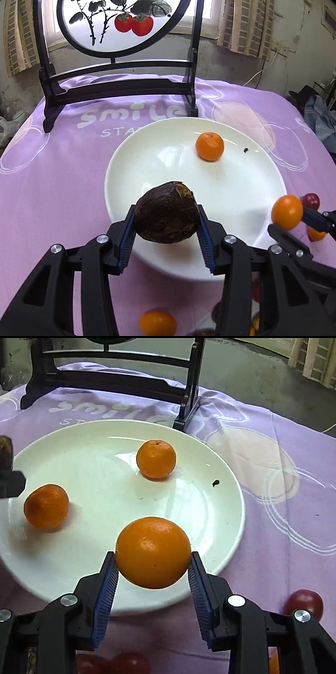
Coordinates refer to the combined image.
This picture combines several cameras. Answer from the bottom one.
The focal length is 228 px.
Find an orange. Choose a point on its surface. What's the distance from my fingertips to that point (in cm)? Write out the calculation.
Where the fingertips would meet: pixel (155, 563), depth ≈ 12.9 cm
Orange: pixel (154, 553), depth ≈ 10.3 cm
Ahead = object depth − fingertip depth = 10.3 − 12.9 = -2.6 cm
Right of the fingertips ≈ -0.1 cm
Down from the fingertips ≈ -1.3 cm
Total distance = √(ahead² + right² + down²) = √((-2.6)² + (-0.1)² + (-1.3)²) = 2.9 cm
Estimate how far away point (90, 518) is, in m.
0.21
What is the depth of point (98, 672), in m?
0.11
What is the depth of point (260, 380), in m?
0.79
